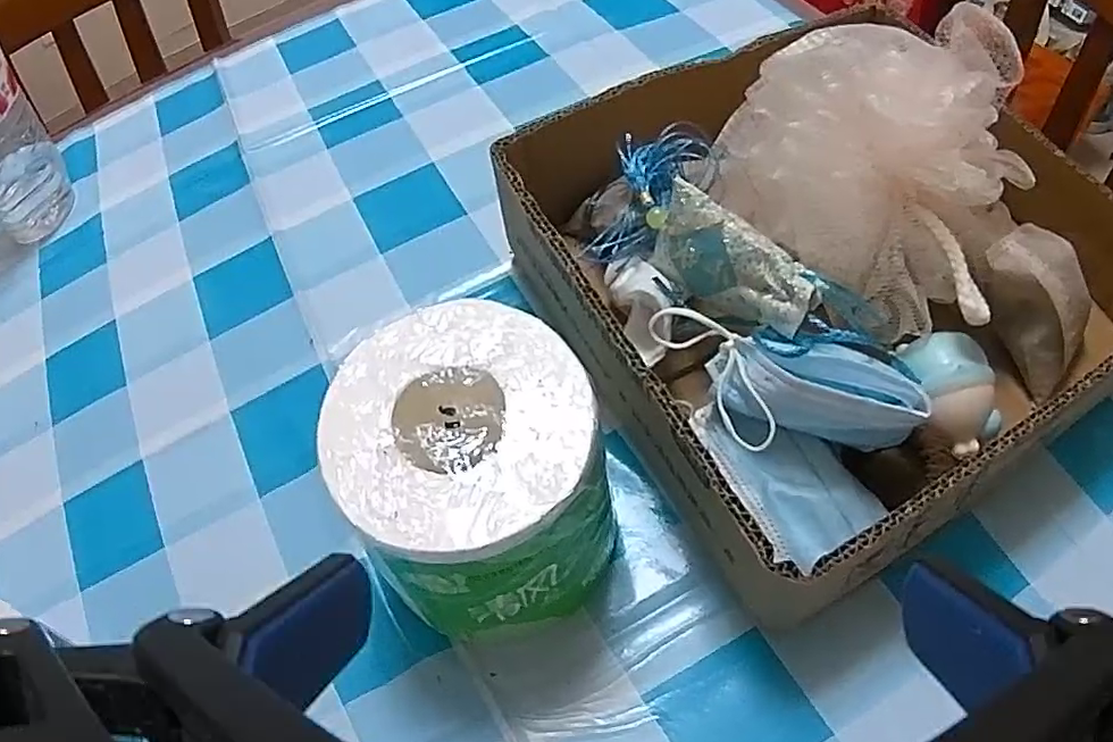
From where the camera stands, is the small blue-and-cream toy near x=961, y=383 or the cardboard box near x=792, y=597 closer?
The cardboard box.
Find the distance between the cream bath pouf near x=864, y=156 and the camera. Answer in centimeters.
34.1 cm.
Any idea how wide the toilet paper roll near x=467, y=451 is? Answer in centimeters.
9.3 cm.
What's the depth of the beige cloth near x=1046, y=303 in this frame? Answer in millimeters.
356 mm.
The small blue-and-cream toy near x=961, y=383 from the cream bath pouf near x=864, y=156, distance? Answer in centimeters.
10.4 cm.
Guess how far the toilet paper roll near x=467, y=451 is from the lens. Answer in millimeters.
275 mm.
